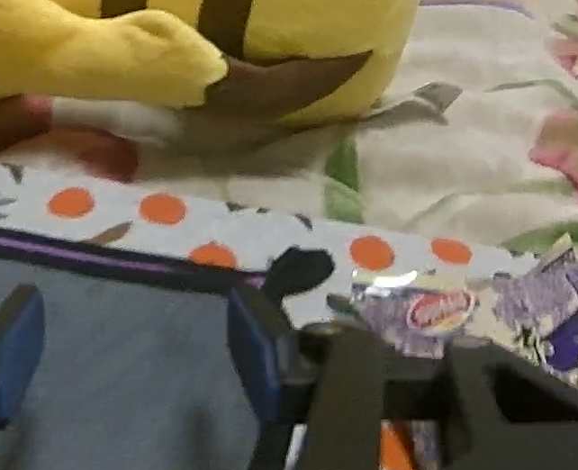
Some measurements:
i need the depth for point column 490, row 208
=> 37.5 centimetres
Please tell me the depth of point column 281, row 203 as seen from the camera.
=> 37.1 centimetres
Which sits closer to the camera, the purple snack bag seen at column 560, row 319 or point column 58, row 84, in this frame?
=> The purple snack bag seen at column 560, row 319
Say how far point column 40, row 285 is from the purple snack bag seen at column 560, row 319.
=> 19.3 centimetres
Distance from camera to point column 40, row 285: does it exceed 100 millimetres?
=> Yep
